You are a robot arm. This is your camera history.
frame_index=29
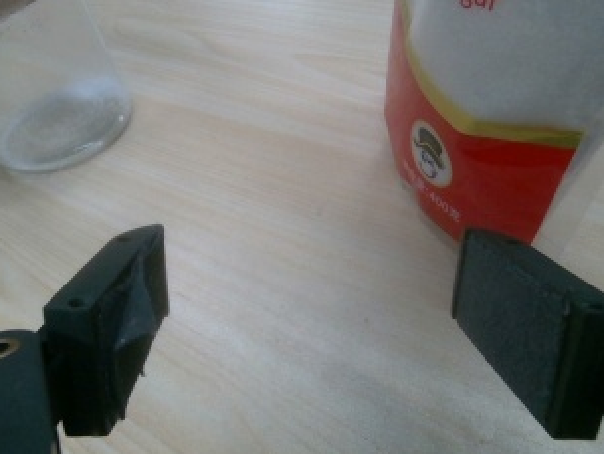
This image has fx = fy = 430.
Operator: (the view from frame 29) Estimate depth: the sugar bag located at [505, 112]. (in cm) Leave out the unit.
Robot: 10.7
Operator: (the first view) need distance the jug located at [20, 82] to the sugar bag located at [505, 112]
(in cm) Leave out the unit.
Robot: 18.0
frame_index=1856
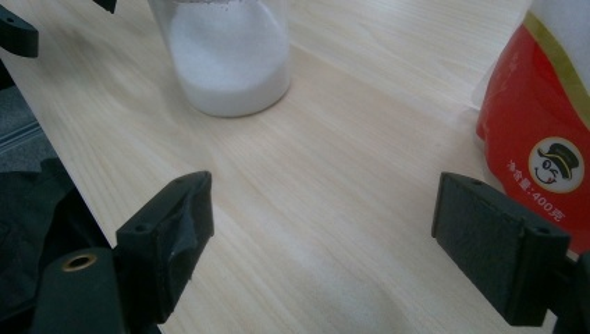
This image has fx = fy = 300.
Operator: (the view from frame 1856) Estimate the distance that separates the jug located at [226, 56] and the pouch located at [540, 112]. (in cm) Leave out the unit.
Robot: 15.5
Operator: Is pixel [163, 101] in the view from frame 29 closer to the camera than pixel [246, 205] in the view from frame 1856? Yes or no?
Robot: No.
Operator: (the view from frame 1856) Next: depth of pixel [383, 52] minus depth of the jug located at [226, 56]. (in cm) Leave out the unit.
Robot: 7.8
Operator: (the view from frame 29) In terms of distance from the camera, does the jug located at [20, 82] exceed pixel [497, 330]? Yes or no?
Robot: Yes.
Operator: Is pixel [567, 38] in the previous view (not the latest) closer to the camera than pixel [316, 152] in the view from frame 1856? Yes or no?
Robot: Yes.
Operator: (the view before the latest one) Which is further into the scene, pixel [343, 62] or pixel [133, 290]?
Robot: pixel [343, 62]
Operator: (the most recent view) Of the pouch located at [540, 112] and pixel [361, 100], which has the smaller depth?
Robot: pouch located at [540, 112]
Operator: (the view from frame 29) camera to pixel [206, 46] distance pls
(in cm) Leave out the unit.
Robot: 27.0
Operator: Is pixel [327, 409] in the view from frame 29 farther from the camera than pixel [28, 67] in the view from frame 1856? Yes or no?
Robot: No.
